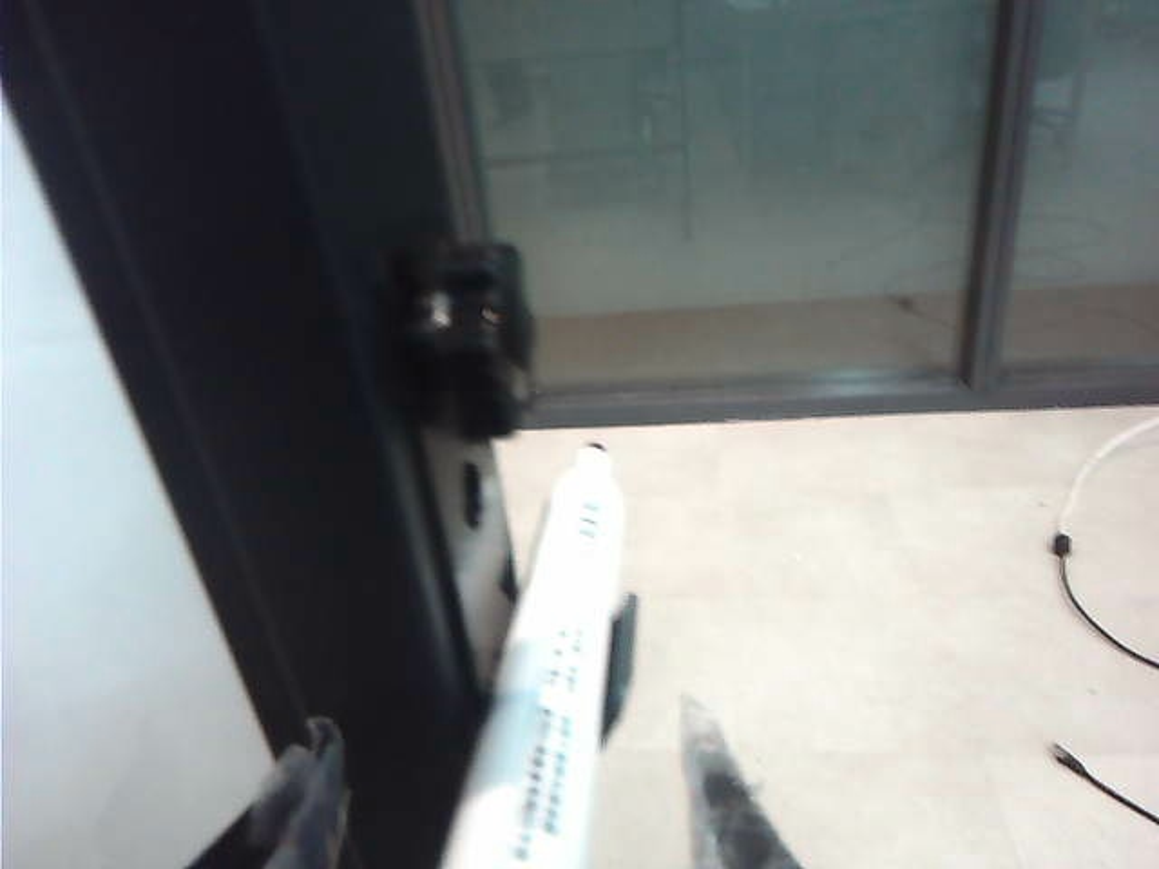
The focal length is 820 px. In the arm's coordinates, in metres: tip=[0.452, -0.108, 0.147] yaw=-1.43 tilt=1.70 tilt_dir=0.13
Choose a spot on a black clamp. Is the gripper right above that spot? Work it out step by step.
Black clamp: at (466, 334)
Where the gripper would land: (512, 752)
Gap right in the image ~ 0.001 m
Gap up in the image ~ 0.006 m
Image right, in the arm's axes = (cos(yaw), sin(yaw)) = (cos(-1.43), sin(-1.43)) = (0.140, -0.990)
Image up, in the arm's axes = (-sin(yaw), cos(yaw)) = (0.990, 0.140)
Move = gap right * image right + gap up * image up = 0.001 * (0.140, -0.990) + 0.006 * (0.990, 0.140) = (0.006, 0.000) m
Target = tip + move = (0.452, -0.108) + (0.006, 0.000) = (0.458, -0.108) m
Length of the move = sqrt(0.006**2 + 0.000**2) = 0.006 m
Lined up (within 0.02 m)? 0.006 < 0.02, so yes
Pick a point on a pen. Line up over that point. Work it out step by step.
Pen: at (564, 632)
Where the gripper would land: (512, 752)
Gap right in the image ~ 0.005 m
Gap up in the image ~ 0.017 m
Image right, in the arm's axes = (cos(yaw), sin(yaw)) = (cos(-1.43), sin(-1.43)) = (0.140, -0.990)
Image up, in the arm's axes = (-sin(yaw), cos(yaw)) = (0.990, 0.140)
Move = gap right * image right + gap up * image up = 0.005 * (0.140, -0.990) + 0.017 * (0.990, 0.140) = (0.018, -0.003) m
Target = tip + move = (0.452, -0.108) + (0.018, -0.003) = (0.470, -0.111) m
Length of the move = sqrt(0.018**2 + (-0.003)**2) = 0.018 m
Lined up already (within 0.02 m)? 0.018 < 0.02, so yes
